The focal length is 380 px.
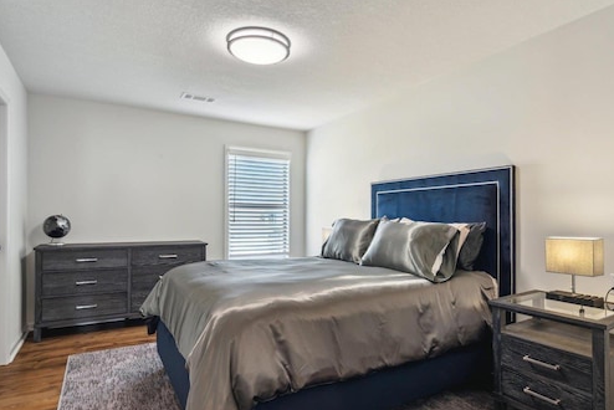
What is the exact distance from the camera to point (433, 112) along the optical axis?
346 centimetres

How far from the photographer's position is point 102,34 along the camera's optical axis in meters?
2.82

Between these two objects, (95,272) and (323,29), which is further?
(95,272)

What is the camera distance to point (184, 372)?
209 centimetres

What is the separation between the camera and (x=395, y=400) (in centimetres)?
210

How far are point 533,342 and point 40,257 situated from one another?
4.18 meters

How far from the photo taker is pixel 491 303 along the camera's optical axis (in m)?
2.17

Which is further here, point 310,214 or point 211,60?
point 310,214

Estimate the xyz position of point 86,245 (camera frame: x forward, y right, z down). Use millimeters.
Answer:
(4010, -2222, 417)

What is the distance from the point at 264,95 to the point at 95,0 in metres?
1.86

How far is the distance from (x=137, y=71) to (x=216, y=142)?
5.51 ft

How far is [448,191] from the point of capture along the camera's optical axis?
316 centimetres

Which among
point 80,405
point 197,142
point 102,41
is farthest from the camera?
point 197,142

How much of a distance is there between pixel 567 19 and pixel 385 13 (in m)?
1.16

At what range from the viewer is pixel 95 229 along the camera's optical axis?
176 inches

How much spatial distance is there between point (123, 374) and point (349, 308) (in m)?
1.93

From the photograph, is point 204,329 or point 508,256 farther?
point 508,256

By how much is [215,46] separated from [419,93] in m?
1.88

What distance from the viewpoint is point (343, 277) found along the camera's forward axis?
7.76 feet

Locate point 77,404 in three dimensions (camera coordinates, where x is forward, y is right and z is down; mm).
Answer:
(2418, -1416, 1242)

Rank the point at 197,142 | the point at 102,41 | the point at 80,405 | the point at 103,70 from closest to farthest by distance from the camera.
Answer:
the point at 80,405 < the point at 102,41 < the point at 103,70 < the point at 197,142

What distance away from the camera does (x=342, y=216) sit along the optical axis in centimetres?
478

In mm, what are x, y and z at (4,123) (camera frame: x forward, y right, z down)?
(3200, -2370, -633)
